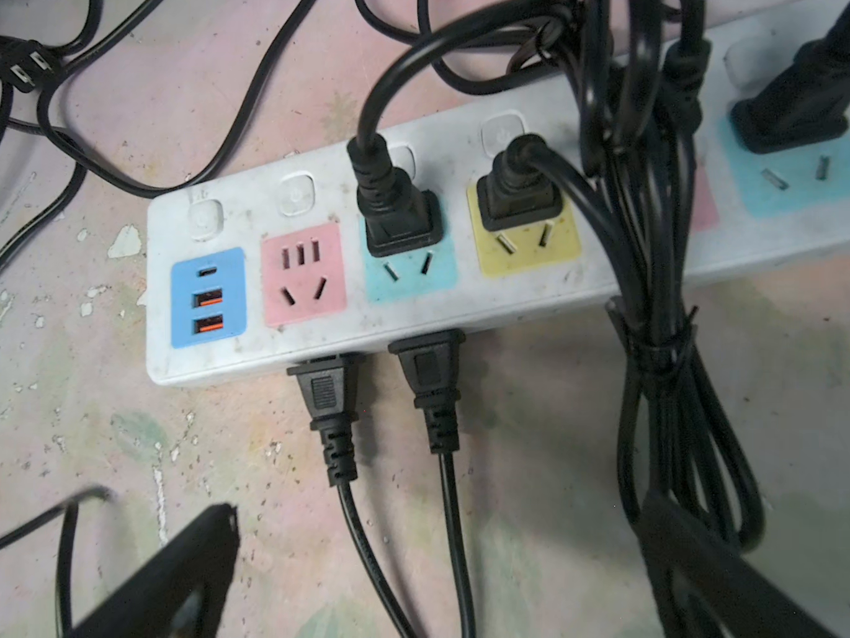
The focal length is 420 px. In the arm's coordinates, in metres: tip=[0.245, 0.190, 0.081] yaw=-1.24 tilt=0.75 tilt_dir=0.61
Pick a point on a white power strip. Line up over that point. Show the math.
White power strip: at (270, 292)
Spot straight below the gripper: (471, 466)
Offset right in the image ≈ -0.073 m
Offset up in the image ≈ 0.060 m
Image right, in the arm's axes = (cos(yaw), sin(yaw)) = (cos(-1.24), sin(-1.24)) = (0.325, -0.946)
Image up, in the arm's axes = (-sin(yaw), cos(yaw)) = (0.946, 0.325)
Move = offset right · image right + offset up · image up = -0.073 · (0.325, -0.946) + 0.060 · (0.946, 0.325) = (0.033, 0.089) m
Goal = tip + move = (0.245, 0.190) + (0.033, 0.089) = (0.278, 0.279) m
Length of the move = √(0.033² + 0.089²) = 0.095 m
Lined up already (within 0.02 m)? 0.095 ≥ 0.02, so no
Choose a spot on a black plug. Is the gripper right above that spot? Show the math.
Black plug: at (796, 112)
Spot straight below the gripper: (471, 466)
Offset right in the image ≈ 0.102 m
Offset up in the image ≈ 0.099 m
Image right, in the arm's axes = (cos(yaw), sin(yaw)) = (cos(-1.24), sin(-1.24)) = (0.325, -0.946)
Image up, in the arm's axes = (-sin(yaw), cos(yaw)) = (0.946, 0.325)
Move = offset right · image right + offset up · image up = 0.102 · (0.325, -0.946) + 0.099 · (0.946, 0.325) = (0.127, -0.064) m
Goal = tip + move = (0.245, 0.190) + (0.127, -0.064) = (0.372, 0.126) m
Length of the move = √(0.127² + (-0.064)²) = 0.142 m
Lined up (within 0.02 m)? 0.142 ≥ 0.02, so no
